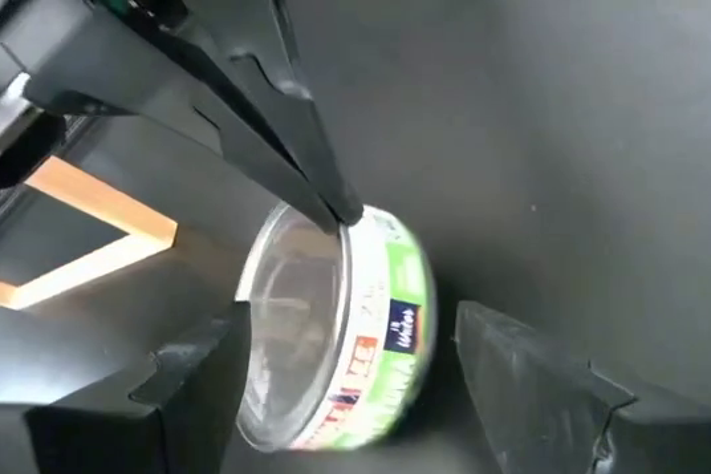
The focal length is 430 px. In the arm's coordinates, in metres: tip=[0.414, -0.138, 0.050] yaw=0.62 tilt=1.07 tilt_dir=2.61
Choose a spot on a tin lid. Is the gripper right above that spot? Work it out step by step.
Tin lid: at (293, 283)
Going straight down, the gripper lands at: (362, 319)
Error right in the image ~ -0.031 m
Error up in the image ~ 0.023 m
Image right, in the arm's axes = (cos(yaw), sin(yaw)) = (cos(0.62), sin(0.62)) = (0.814, 0.581)
Image up, in the arm's axes = (-sin(yaw), cos(yaw)) = (-0.581, 0.814)
Move = error right * image right + error up * image up = -0.031 * (0.814, 0.581) + 0.023 * (-0.581, 0.814) = (-0.039, 0.001) m
Goal = tip + move = (0.414, -0.138) + (-0.039, 0.001) = (0.375, -0.137) m
Length of the move = sqrt((-0.039)**2 + 0.001**2) = 0.039 m
Lined up (within 0.02 m)? 0.039 >= 0.02, so no
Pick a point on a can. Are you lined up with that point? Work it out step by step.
Can: at (303, 400)
Going straight down, the gripper lands at: (362, 319)
Error right in the image ~ -0.024 m
Error up in the image ~ -0.016 m
Image right, in the arm's axes = (cos(yaw), sin(yaw)) = (cos(0.62), sin(0.62)) = (0.814, 0.581)
Image up, in the arm's axes = (-sin(yaw), cos(yaw)) = (-0.581, 0.814)
Move = error right * image right + error up * image up = -0.024 * (0.814, 0.581) + (-0.016) * (-0.581, 0.814) = (-0.010, -0.027) m
Goal = tip + move = (0.414, -0.138) + (-0.010, -0.027) = (0.404, -0.165) m
Length of the move = sqrt((-0.010)**2 + (-0.027)**2) = 0.029 m
Lined up (within 0.02 m)? 0.029 >= 0.02, so no
